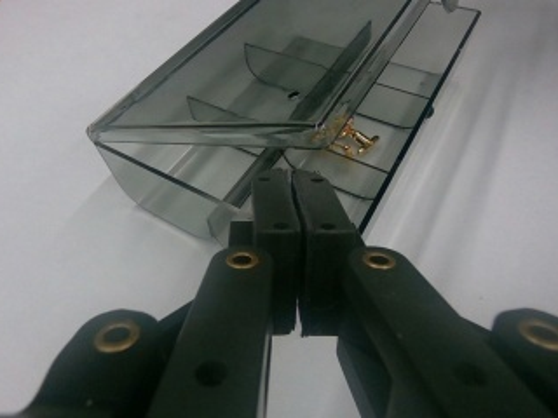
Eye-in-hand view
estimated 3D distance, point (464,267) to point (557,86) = 15cm
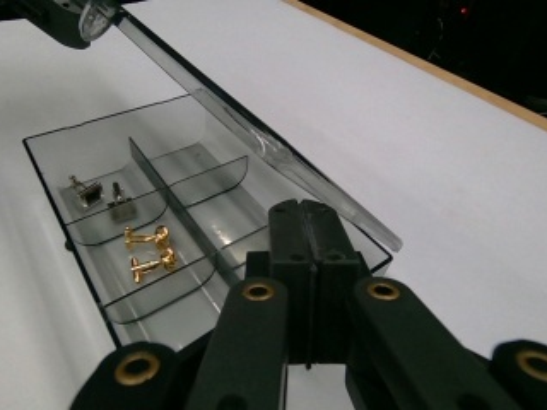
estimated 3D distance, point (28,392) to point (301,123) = 27cm
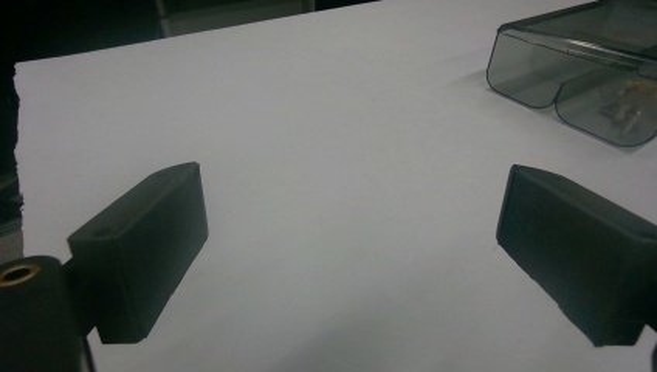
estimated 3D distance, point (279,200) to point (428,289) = 9cm
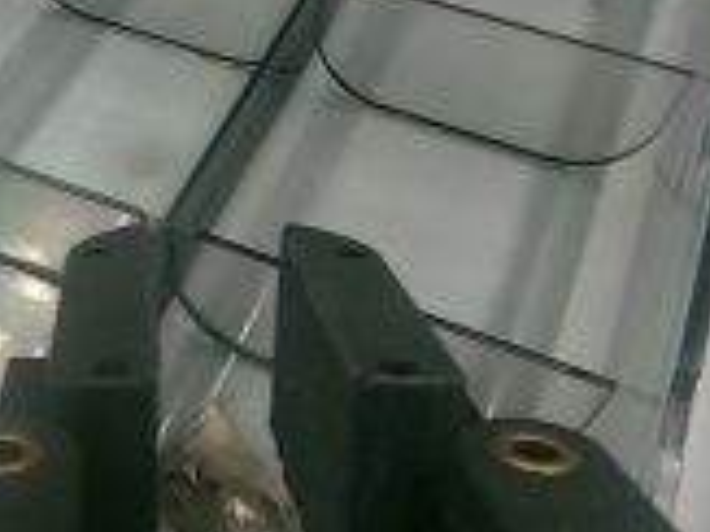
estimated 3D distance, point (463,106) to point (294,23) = 4cm
